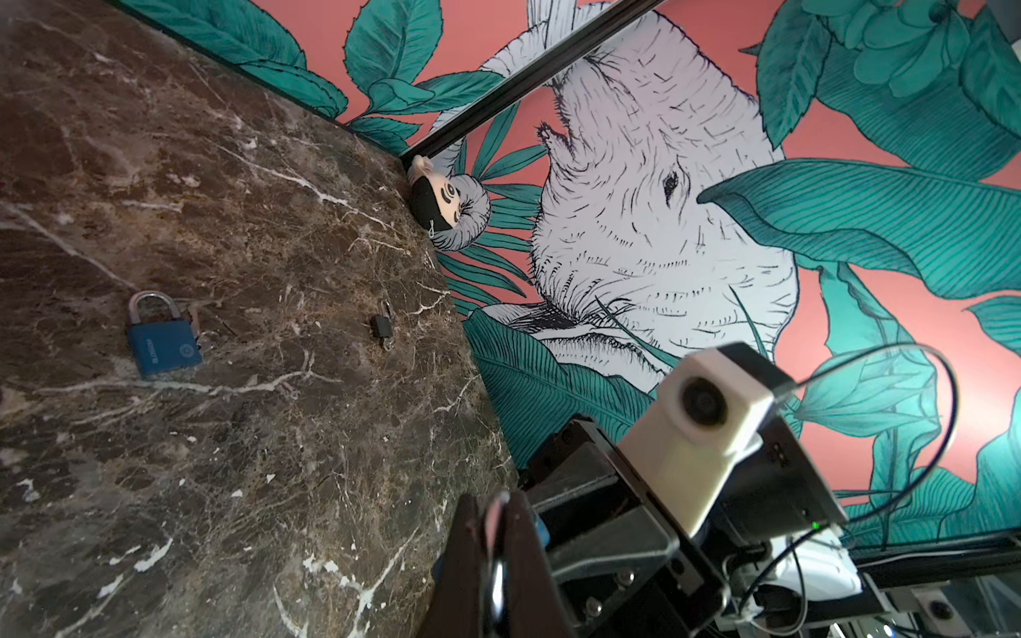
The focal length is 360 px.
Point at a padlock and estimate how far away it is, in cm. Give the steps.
Pixel: (165, 346)
Endpoints: (145, 291), (172, 369)
Size in pixels = sqrt((172 - 145)^2 + (369 - 291)^2) = 83 px
True size ≈ 6.5 cm
Distance from the camera = focal length * true size / size in pixels = 360 * 6.5 / 83 = 28.2 cm
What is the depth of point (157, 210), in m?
0.32
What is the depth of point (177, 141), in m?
0.35
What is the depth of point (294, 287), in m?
0.42
